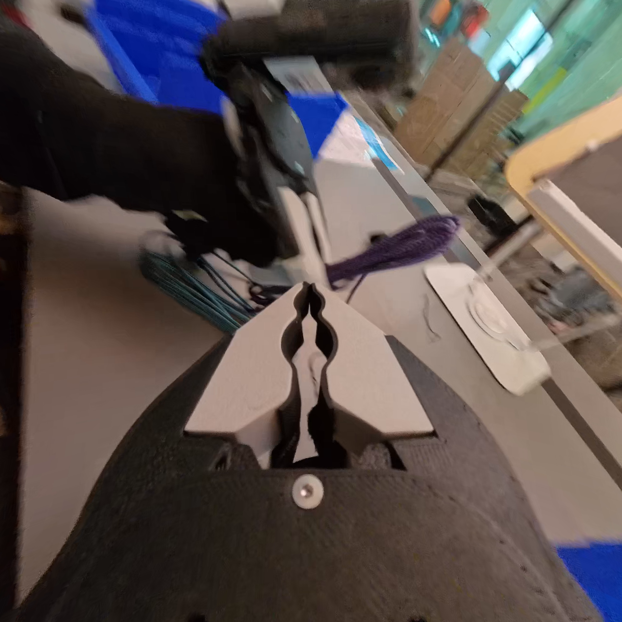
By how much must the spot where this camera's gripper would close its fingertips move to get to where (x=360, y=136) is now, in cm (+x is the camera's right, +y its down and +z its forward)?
(12.7, -43.9, 52.5)

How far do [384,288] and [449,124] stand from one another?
3378 millimetres

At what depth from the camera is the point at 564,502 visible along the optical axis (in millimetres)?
294

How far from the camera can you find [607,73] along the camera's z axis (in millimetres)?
3479

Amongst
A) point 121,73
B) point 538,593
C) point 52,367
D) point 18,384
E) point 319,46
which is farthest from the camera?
point 121,73

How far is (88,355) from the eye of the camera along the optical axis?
185 millimetres

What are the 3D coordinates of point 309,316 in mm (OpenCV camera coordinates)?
(-2, 6, 289)

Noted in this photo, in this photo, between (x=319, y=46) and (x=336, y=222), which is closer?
(x=319, y=46)

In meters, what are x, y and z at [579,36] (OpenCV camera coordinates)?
(3.718, -3.812, 3.619)

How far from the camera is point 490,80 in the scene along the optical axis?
2.500 m

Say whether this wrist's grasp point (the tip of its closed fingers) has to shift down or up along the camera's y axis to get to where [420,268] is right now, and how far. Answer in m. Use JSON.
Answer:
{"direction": "up", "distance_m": 0.059}

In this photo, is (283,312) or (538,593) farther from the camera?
(283,312)

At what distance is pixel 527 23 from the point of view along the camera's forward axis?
3.825m

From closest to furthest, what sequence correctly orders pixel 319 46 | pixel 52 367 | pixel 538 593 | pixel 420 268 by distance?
pixel 538 593
pixel 319 46
pixel 52 367
pixel 420 268

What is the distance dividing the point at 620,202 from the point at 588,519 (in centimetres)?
36.6

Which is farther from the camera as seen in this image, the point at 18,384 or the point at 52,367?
the point at 18,384

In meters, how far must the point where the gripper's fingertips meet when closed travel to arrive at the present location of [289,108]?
0.130

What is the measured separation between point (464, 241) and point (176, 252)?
0.601 meters

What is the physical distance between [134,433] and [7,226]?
1.039ft

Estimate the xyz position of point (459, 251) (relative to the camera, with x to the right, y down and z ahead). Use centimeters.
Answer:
(31.7, -12.7, 55.6)

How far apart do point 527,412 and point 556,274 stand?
12.575 feet

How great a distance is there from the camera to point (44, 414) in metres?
0.160

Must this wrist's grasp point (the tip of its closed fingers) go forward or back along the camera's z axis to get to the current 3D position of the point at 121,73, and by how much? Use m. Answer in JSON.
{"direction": "forward", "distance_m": 0.160}

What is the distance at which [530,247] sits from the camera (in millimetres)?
3247

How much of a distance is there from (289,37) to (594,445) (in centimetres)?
59.1

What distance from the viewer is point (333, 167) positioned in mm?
519

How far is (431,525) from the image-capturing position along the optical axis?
4.5 centimetres
